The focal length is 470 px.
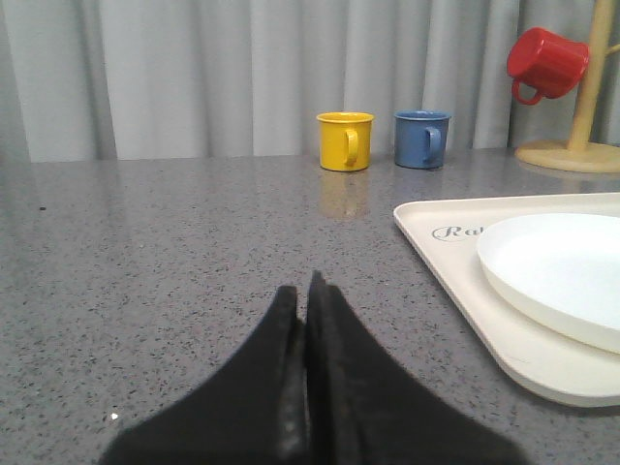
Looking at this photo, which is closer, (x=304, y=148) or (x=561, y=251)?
(x=561, y=251)

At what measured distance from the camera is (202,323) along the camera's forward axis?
11.49 inches

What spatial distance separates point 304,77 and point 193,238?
36.2 centimetres

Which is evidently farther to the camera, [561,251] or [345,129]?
[345,129]

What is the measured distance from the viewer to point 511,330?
0.910ft

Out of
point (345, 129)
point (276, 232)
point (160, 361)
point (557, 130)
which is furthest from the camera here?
point (557, 130)

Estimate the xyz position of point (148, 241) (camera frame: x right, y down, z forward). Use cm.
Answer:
(-14.1, 2.7, 41.4)

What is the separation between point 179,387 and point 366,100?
54.8 cm

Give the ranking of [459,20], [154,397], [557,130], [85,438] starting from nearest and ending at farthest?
[85,438] → [154,397] → [459,20] → [557,130]

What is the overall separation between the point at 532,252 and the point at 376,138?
0.389 metres

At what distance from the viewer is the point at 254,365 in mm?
80

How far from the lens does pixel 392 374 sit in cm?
7.7

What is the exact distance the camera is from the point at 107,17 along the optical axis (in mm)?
626

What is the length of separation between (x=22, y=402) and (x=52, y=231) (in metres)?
0.244

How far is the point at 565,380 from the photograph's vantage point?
0.781 feet

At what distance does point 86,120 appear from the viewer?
673 mm

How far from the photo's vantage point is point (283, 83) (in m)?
0.680

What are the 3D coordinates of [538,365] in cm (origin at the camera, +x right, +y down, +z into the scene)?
(11.8, 8.0, 24.9)

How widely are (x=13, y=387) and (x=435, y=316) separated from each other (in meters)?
0.235

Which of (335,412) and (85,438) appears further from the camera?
(85,438)

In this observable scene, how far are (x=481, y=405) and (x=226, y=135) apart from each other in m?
0.564

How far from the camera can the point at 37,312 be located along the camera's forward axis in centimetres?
30.7

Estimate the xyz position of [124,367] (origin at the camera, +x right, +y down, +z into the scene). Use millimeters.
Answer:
(-99, 83, 254)
